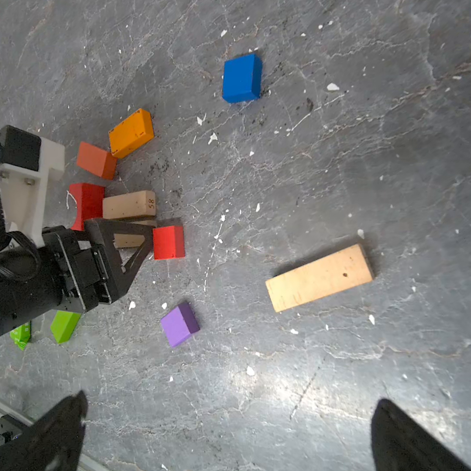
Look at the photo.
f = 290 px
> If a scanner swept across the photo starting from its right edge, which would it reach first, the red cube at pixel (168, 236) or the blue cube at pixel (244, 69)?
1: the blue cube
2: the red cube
1
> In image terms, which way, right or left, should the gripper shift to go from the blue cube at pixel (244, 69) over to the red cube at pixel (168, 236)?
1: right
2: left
2
